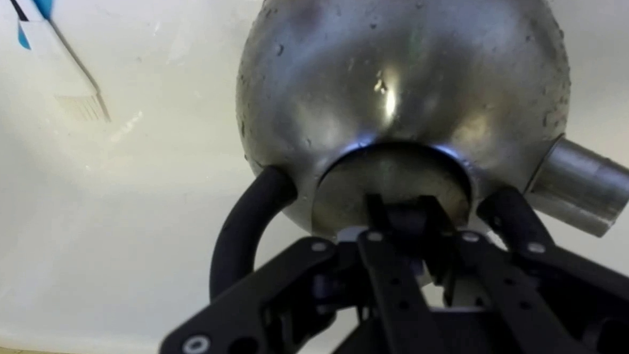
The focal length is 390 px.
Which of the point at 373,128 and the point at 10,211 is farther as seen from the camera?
the point at 10,211

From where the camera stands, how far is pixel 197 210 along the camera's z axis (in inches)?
14.64

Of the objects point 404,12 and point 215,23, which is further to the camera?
point 215,23

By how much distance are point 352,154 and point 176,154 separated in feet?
0.837

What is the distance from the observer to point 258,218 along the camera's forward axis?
15.4 cm

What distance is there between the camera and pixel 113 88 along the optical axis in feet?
1.058

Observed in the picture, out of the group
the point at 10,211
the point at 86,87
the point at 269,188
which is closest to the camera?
the point at 269,188

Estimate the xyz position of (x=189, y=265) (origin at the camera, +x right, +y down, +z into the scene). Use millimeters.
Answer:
(-108, 76, 341)

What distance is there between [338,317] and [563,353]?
9.35 inches

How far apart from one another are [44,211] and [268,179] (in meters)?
0.305

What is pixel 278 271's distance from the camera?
0.354 ft

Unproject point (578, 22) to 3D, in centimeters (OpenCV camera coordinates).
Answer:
(16.4, -9.6, 23.9)

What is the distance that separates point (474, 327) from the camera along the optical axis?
0.292ft

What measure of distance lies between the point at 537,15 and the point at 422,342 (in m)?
0.128

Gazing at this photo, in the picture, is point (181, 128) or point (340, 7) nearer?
point (340, 7)

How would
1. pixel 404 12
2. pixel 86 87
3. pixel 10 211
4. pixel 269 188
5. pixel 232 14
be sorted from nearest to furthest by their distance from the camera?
pixel 404 12
pixel 269 188
pixel 232 14
pixel 86 87
pixel 10 211

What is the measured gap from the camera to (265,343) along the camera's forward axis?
0.280 ft

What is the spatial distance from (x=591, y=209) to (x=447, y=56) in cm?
9.2

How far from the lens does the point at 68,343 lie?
12.52 inches

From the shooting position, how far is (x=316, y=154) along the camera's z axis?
0.511 feet

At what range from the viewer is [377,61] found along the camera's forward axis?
0.140m

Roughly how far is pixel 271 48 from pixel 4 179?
316 mm

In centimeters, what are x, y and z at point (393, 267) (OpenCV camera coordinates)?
(2.1, 2.4, 10.2)
